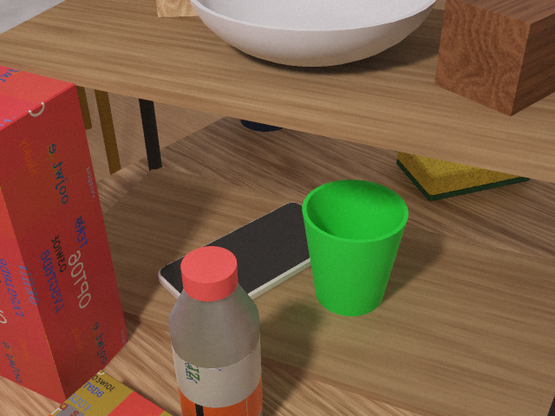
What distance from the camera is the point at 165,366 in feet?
1.56

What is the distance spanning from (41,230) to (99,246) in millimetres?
58

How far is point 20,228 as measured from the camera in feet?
1.19

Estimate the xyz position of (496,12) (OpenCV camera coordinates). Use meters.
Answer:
(0.108, -0.096, 0.333)

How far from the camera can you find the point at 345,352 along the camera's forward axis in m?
0.48

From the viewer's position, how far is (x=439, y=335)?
48.8 cm

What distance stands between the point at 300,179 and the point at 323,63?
0.29 m

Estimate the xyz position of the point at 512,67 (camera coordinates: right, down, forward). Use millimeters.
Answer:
(117, -70, 338)

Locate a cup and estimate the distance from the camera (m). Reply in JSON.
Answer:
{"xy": [350, 262], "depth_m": 0.462}

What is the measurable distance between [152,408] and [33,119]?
0.18 m

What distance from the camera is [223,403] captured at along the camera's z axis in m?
0.39

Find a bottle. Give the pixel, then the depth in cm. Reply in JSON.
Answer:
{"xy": [216, 339], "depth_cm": 36.5}

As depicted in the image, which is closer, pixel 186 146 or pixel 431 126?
pixel 431 126

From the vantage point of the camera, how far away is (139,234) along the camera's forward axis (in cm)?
58.5

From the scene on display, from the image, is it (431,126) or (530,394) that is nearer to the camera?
(431,126)

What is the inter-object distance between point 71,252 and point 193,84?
0.13 metres

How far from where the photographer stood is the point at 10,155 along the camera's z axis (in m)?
0.34

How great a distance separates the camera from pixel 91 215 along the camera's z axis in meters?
0.42

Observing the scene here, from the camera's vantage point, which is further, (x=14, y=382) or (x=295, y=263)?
(x=295, y=263)
